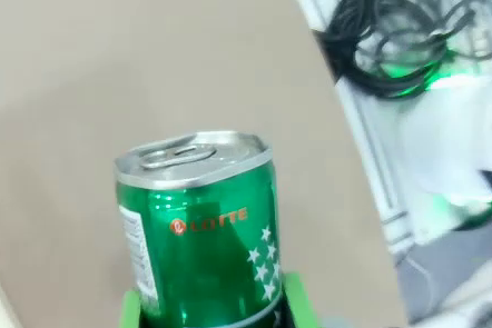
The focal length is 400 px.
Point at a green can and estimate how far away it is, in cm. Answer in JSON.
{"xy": [195, 192], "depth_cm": 10.5}
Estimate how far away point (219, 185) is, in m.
0.106
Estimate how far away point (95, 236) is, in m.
0.334
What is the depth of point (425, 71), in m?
0.401
